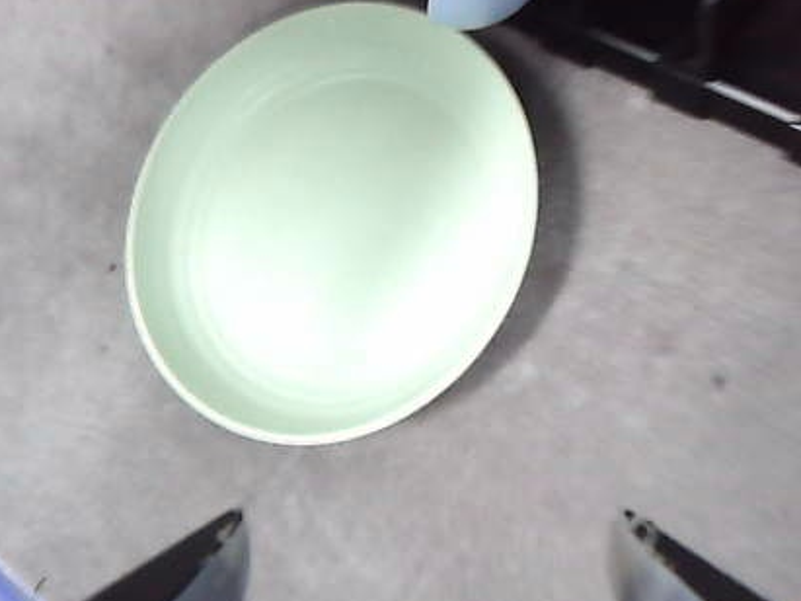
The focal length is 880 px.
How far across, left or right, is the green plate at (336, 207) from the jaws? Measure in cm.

5.0 cm left.

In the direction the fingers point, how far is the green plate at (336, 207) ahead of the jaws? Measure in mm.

It's 292 mm.

